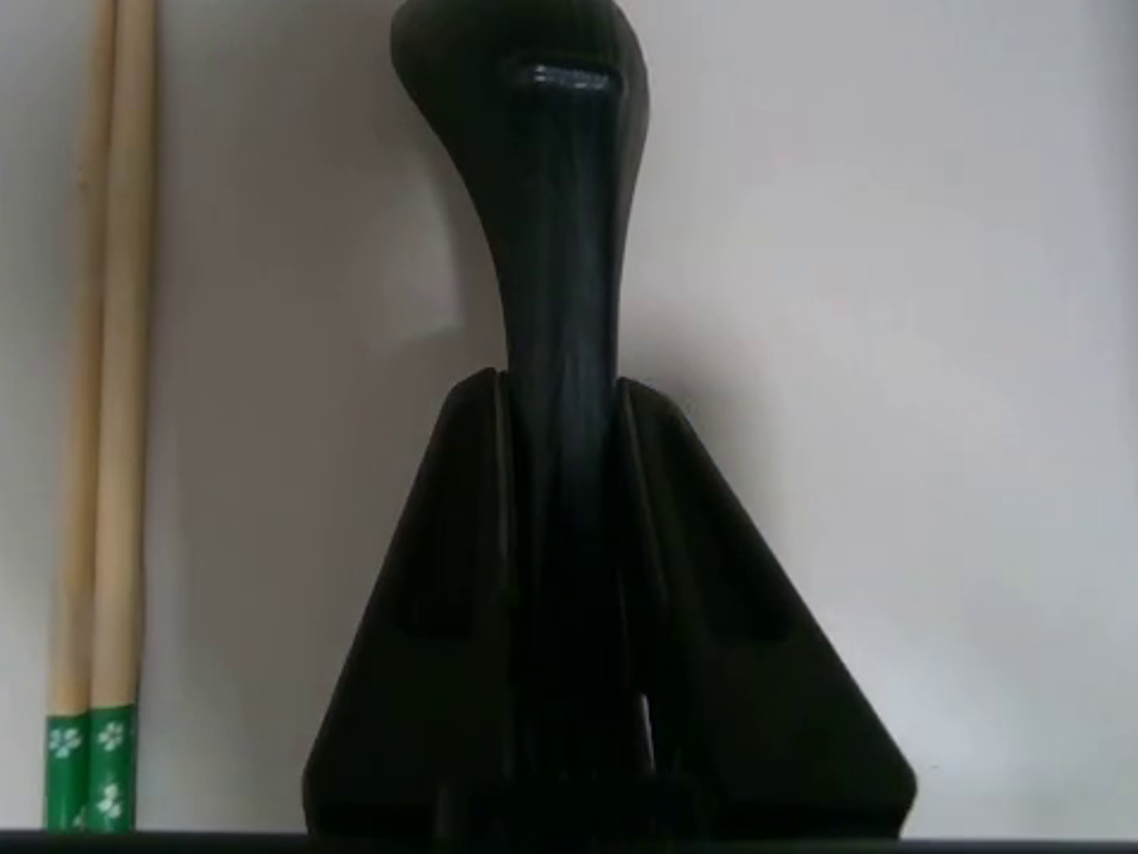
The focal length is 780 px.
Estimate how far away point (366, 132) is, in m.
0.152
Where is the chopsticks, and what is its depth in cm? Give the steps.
Pixel: (103, 375)
Edges: (73, 411), (147, 414)
Size in the image = sqrt((147 - 73)**2 + (414 - 411)**2) = 74 px
True size ~ 1.3 cm
Distance from the camera = focal length * true size / size in the image = 780 * 1.3 / 74 = 13.7 cm
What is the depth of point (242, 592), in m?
0.148
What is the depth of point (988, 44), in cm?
15.6
